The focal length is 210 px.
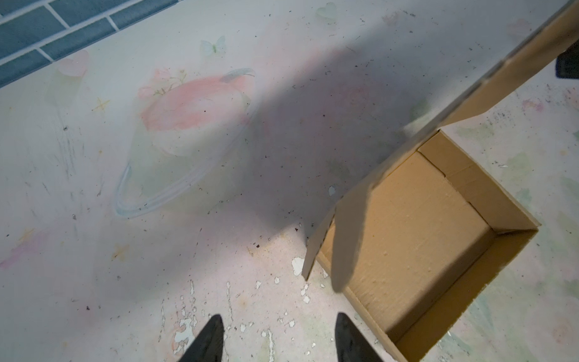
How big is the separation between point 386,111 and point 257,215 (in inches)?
9.17

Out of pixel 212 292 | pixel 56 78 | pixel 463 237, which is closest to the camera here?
pixel 212 292

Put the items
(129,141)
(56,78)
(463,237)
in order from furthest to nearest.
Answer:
(56,78)
(129,141)
(463,237)

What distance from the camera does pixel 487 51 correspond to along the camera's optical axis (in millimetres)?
362

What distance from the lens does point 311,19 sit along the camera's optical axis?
38.1cm

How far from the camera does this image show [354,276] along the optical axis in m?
0.253

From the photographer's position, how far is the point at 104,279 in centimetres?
24.8

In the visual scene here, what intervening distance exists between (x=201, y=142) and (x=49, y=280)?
258 mm

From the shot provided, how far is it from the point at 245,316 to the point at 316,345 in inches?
3.49

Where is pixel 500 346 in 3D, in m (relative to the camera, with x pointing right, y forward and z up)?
(0.237, 0.236, -0.173)

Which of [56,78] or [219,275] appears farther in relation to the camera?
[56,78]

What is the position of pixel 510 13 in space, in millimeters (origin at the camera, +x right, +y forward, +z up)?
(347, 385, 245)

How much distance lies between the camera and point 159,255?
258 millimetres

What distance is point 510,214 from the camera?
0.250 meters

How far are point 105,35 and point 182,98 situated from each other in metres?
0.220

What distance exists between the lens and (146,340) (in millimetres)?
228

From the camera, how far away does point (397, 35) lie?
0.370 m

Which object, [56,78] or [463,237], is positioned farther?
[56,78]

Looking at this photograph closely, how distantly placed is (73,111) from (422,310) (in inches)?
21.92

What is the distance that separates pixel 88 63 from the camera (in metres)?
0.351

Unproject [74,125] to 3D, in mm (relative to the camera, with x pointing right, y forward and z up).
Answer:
(-332, 316, 80)

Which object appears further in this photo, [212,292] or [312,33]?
[312,33]

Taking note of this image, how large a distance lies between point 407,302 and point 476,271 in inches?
3.30
